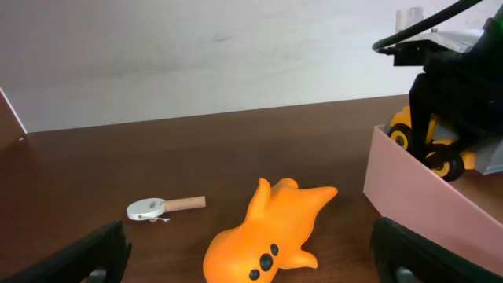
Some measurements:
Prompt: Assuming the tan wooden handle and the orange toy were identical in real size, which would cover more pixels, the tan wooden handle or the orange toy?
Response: The orange toy

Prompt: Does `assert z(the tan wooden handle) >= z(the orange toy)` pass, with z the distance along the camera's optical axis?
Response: Yes

